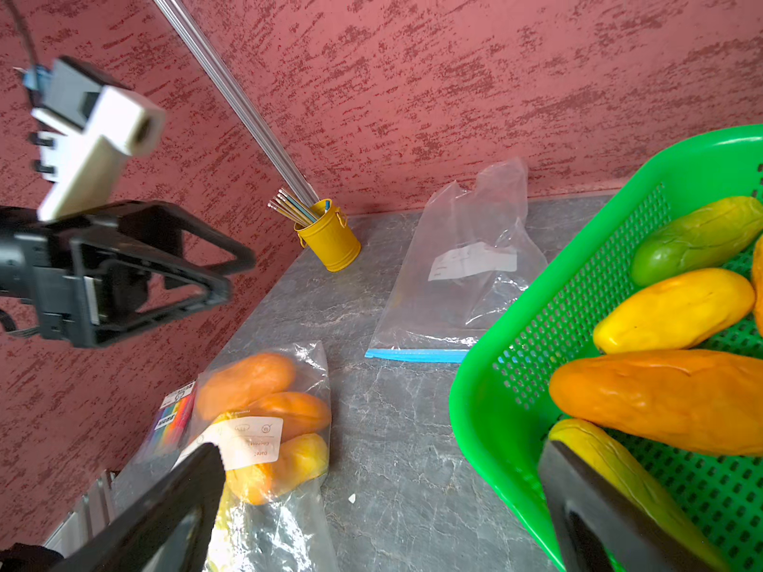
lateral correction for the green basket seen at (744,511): right
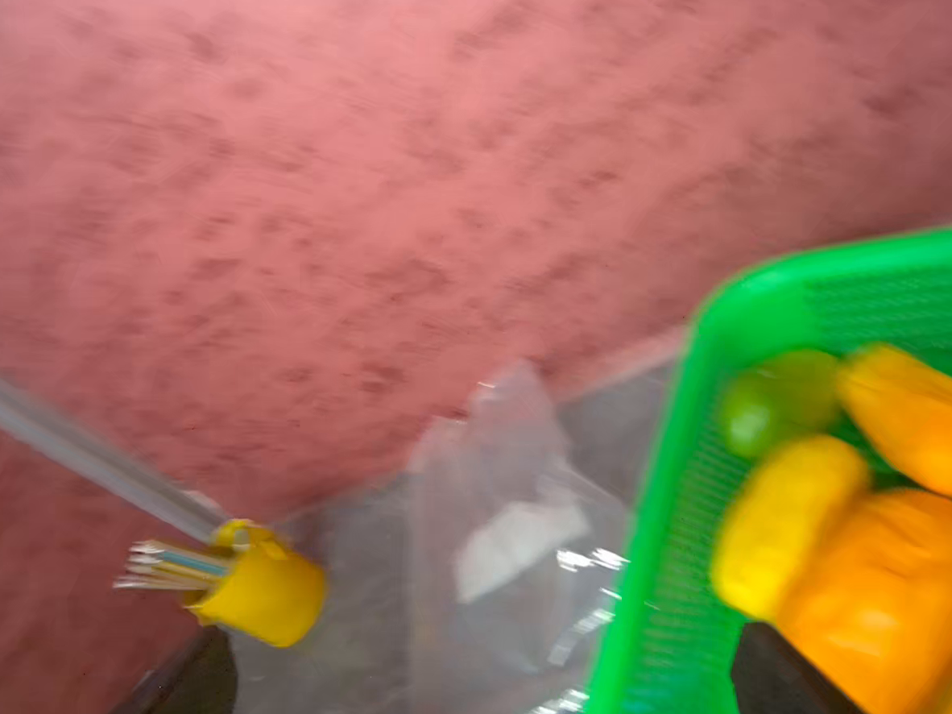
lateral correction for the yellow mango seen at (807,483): right
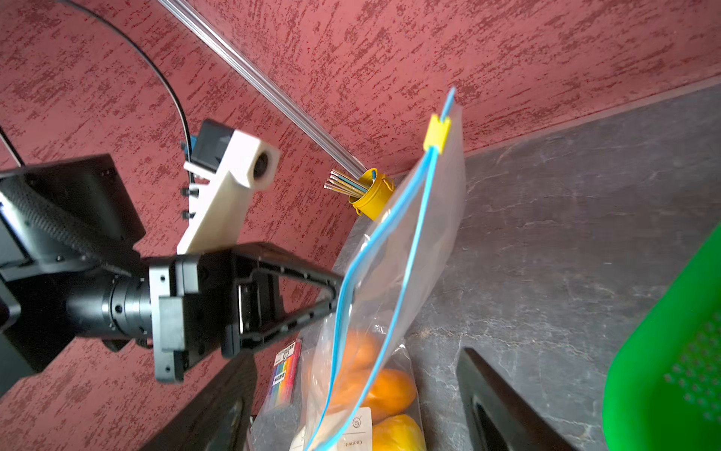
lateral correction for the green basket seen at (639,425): right
